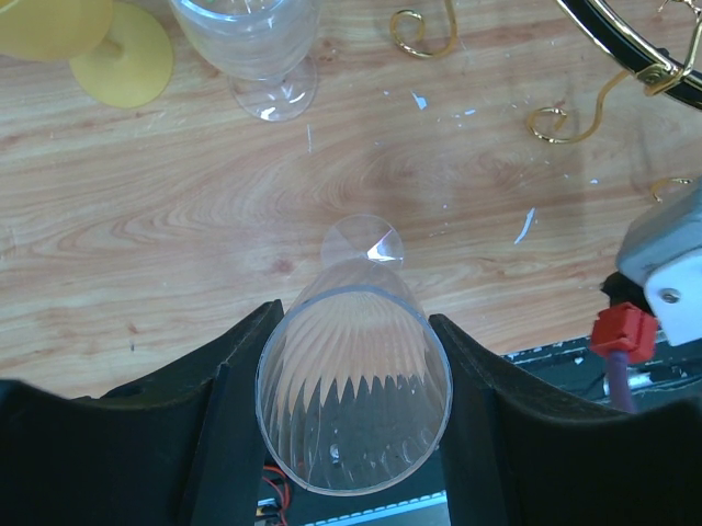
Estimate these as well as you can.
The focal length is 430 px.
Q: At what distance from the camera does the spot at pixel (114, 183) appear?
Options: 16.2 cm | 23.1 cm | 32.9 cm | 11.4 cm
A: 32.9 cm
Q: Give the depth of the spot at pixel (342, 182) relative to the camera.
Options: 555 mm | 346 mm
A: 346 mm
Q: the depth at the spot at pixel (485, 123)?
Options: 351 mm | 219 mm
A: 351 mm
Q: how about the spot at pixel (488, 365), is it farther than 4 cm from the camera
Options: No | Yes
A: Yes
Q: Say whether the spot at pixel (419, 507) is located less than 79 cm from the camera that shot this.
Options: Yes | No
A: Yes
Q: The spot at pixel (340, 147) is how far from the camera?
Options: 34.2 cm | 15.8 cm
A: 34.2 cm
